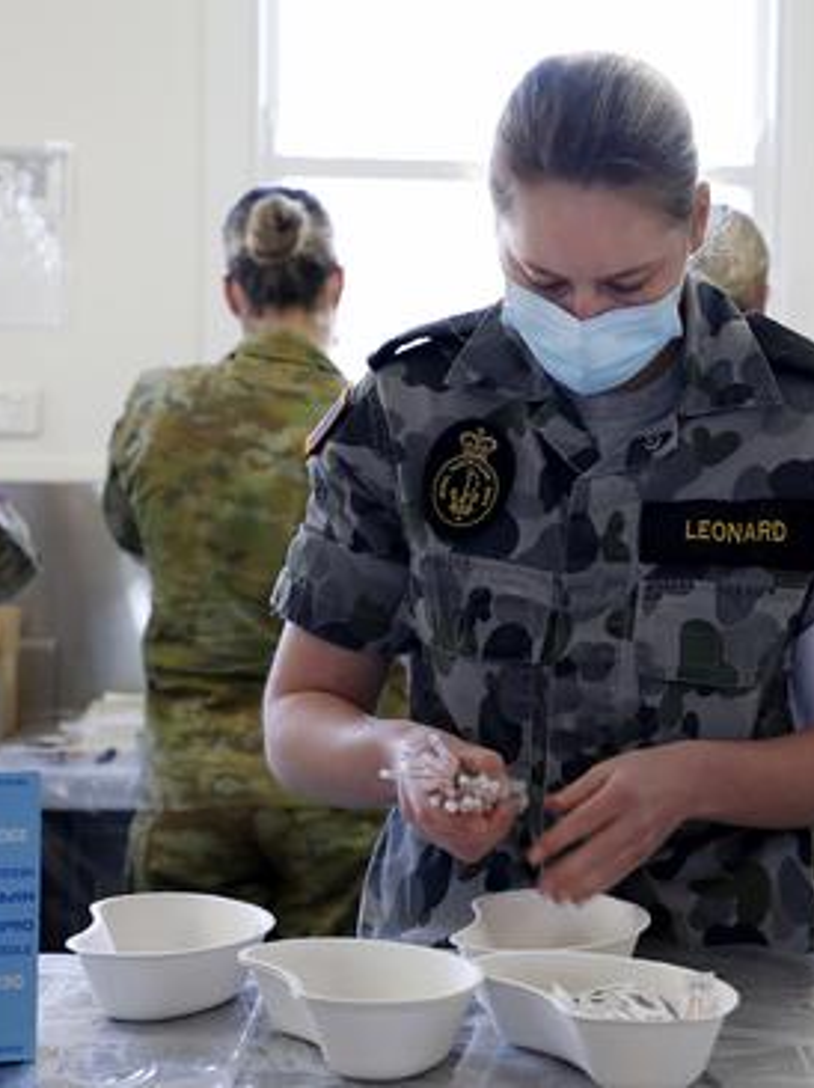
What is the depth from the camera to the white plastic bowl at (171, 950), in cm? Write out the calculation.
Edges: (70, 939), (266, 938)
Physical span across the view ≈ 15.6 cm
Span in the image = √((266 − 70)² + (939 − 938)²) = 196 px
Focal length ≈ 1970 px
Distance from the camera = focal length × physical span / span in the image = 1970 × 15.6 / 196 = 156.8 cm
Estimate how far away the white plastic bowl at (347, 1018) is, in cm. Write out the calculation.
Edges: (243, 962), (478, 988)
Physical span across the view ≈ 17.8 cm
Span in the image = √((478 − 243)² + (988 − 962)²) = 236 px
Distance from the camera = focal length × physical span / span in the image = 1970 × 17.8 / 236 = 148.6 cm
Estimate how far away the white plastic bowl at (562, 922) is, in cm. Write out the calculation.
Edges: (458, 931), (647, 929)
Physical span across the view ≈ 16.0 cm
Span in the image = √((647 − 458)² + (931 − 929)²) = 189 px
Distance from the camera = focal length × physical span / span in the image = 1970 × 16.0 / 189 = 166.8 cm
